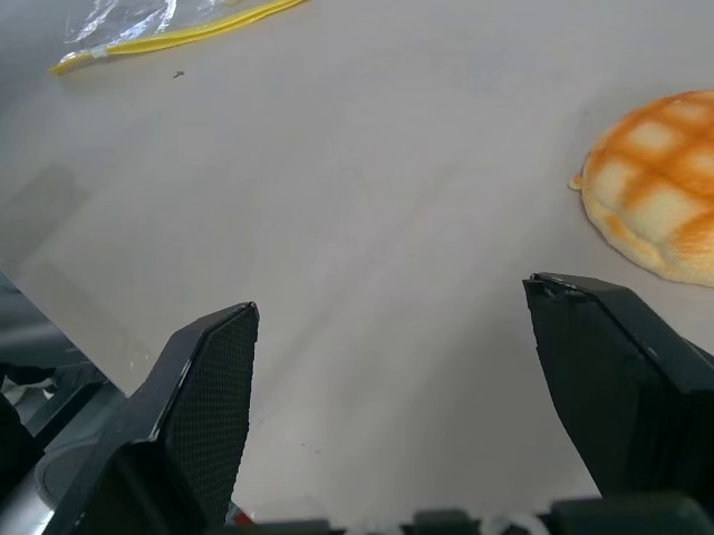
Taking depth into account, what's the distance between pixel (x=690, y=445) and pixel (x=308, y=511)?
1) 0.134 m
2) 0.442 m
3) 0.805 m
4) 0.243 m
1
Taking depth into account, what's the distance between pixel (x=107, y=365) and pixel (x=465, y=236)?
1) 0.182 m
2) 0.111 m
1
Taking depth into account, what's the distance between pixel (x=623, y=188) and pixel (x=136, y=269)?
1) 0.139 m
2) 0.238 m
2
Range to pixel (x=308, y=511)?
1) 0.306 m
2) 0.158 m
2
Compute the depth of pixel (x=623, y=188) in camera coordinates.
1) 0.309 m
2) 0.178 m
2
distance from camera to pixel (x=136, y=269)?
1) 0.423 m
2) 0.240 m
2
